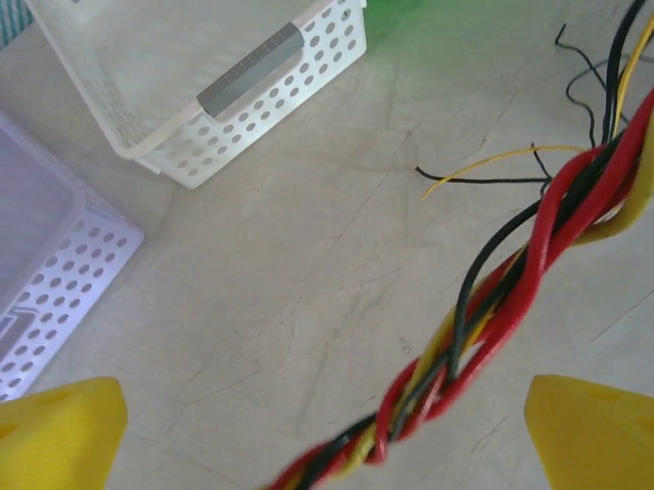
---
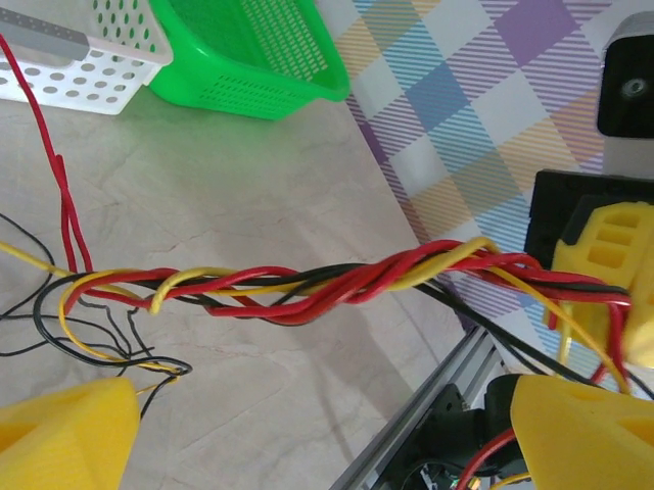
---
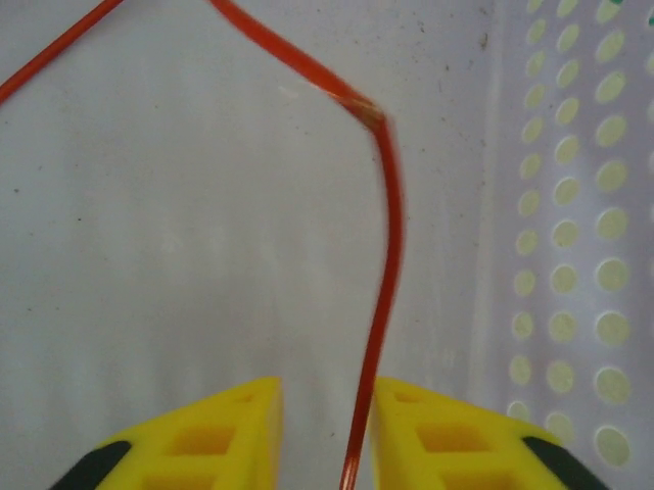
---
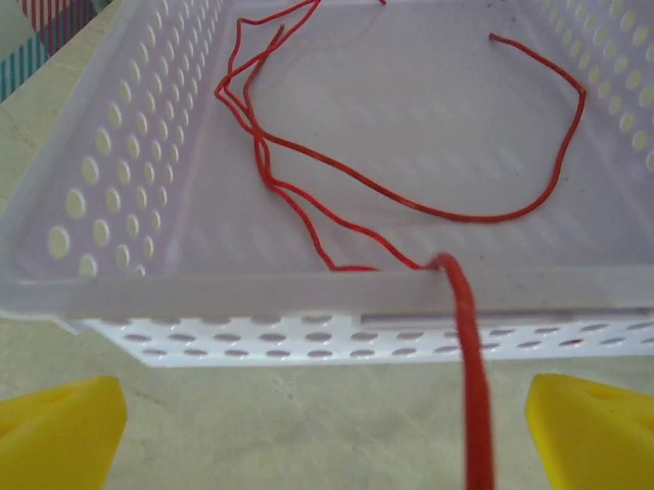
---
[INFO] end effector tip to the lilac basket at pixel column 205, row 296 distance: 0.036 m.
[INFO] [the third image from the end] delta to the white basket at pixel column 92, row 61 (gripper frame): Left 0.155 m, up 0.067 m and forward 0.229 m.
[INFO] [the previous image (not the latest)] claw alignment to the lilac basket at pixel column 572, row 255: Right 0.075 m and up 0.017 m.
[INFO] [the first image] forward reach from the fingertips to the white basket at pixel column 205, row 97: 0.206 m.
